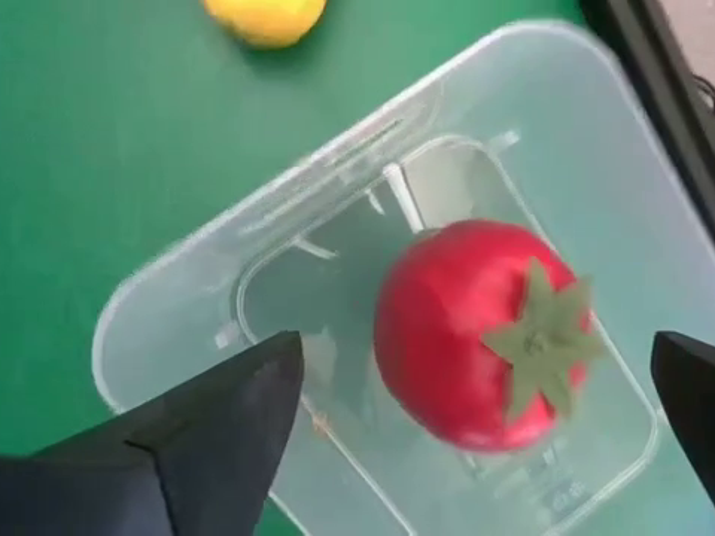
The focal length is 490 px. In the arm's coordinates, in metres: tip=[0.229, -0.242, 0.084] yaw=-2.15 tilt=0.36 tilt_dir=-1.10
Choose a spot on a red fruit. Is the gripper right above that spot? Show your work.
Red fruit: at (481, 291)
Going straight down, the gripper lands at: (464, 342)
Gap right in the picture ≈ 0.005 m
Gap up in the picture ≈ 0.013 m
Picture right, in the arm's axes = (cos(yaw), sin(yaw)) = (cos(-2.15), sin(-2.15)) = (-0.547, -0.837)
Picture up, in the arm's axes = (-sin(yaw), cos(yaw)) = (0.837, -0.547)
Move = gap right × picture right + gap up × picture up = 0.005 × (-0.547, -0.837) + 0.013 × (0.837, -0.547) = (0.008, -0.011) m
New position = tip + move = (0.229, -0.242) + (0.008, -0.011) = (0.237, -0.253) m
Distance to move = √(0.008² + (-0.011)²) = 0.014 m
Lined up (within 0.02 m)? 0.014 < 0.02, so yes
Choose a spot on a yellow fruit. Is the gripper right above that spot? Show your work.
Yellow fruit: at (273, 24)
Going straight down, the gripper lands at: (464, 342)
Gap right in the picture ≈ -0.050 m
Gap up in the picture ≈ 0.091 m
Picture right, in the arm's axes = (cos(yaw), sin(yaw)) = (cos(-2.15), sin(-2.15)) = (-0.547, -0.837)
Picture up, in the arm's axes = (-sin(yaw), cos(yaw)) = (0.837, -0.547)
Move = gap right × picture right + gap up × picture up = -0.050 × (-0.547, -0.837) + 0.091 × (0.837, -0.547) = (0.104, -0.008) m
New position = tip + move = (0.229, -0.242) + (0.104, -0.008) = (0.333, -0.250) m
Distance to move = √(0.104² + (-0.008)²) = 0.104 m
Lined up (within 0.02 m)? 0.104 ≥ 0.02, so no
